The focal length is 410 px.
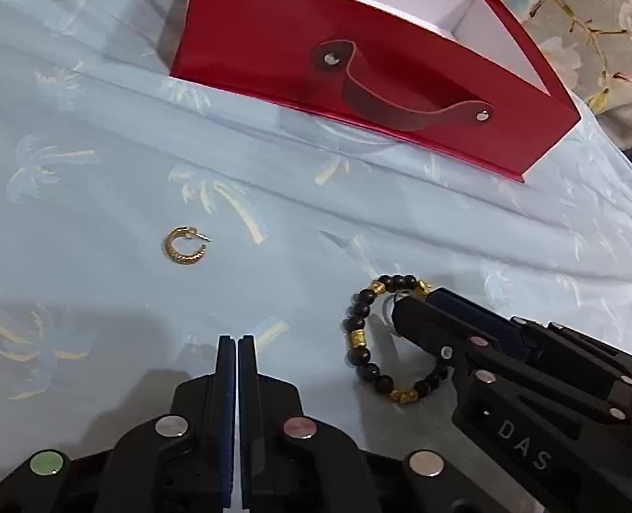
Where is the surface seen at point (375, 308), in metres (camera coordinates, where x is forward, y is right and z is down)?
(0.193, 0.029, 0.025)

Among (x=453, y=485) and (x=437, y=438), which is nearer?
(x=453, y=485)

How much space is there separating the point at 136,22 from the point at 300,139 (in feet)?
0.553

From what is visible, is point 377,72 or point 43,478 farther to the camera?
point 377,72

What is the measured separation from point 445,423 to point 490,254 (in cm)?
12.6

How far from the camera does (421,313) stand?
0.169 metres

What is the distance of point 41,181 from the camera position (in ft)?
0.512

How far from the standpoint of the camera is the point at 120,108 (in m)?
0.203

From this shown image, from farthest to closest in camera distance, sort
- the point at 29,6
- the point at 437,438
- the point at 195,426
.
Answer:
the point at 29,6 → the point at 437,438 → the point at 195,426

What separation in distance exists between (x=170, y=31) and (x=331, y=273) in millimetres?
231

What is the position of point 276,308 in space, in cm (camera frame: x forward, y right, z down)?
(17.1, -1.7, 2.2)

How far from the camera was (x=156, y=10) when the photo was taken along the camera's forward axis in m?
0.272

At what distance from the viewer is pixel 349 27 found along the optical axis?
219 mm

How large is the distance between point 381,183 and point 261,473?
0.204 meters

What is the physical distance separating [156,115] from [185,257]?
0.099 metres

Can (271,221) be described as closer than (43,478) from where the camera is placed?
No

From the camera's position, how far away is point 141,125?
20.1cm

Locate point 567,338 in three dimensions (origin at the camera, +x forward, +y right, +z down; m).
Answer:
(0.167, 0.124, 0.039)

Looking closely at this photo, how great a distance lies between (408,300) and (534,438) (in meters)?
0.094

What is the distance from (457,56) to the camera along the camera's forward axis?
9.33 inches

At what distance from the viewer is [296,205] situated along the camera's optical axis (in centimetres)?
20.7

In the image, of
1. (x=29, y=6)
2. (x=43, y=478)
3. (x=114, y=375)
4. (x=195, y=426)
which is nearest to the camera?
(x=43, y=478)

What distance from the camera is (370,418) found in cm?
15.8
